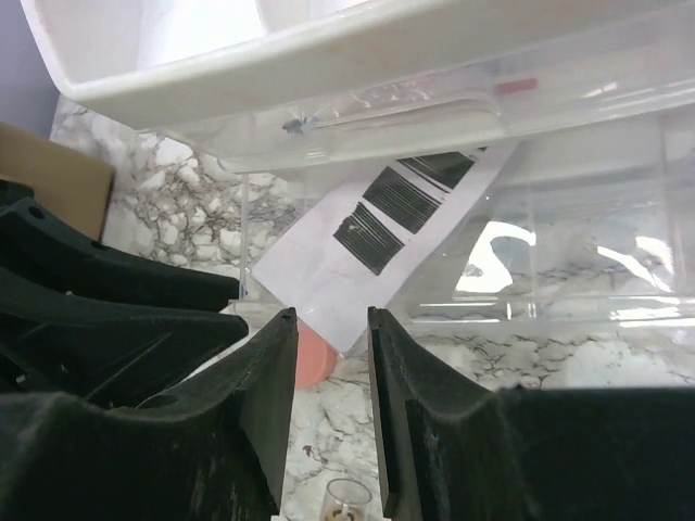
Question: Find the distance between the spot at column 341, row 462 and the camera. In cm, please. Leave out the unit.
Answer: 33.9

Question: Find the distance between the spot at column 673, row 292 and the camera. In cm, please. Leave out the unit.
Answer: 25.4

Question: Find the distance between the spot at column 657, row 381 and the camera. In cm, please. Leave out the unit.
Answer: 25.3

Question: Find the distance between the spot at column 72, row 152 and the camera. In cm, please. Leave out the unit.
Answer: 46.3

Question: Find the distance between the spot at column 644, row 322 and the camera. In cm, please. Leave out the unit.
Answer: 25.9

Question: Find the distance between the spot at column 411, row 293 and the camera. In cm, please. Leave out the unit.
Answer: 32.9

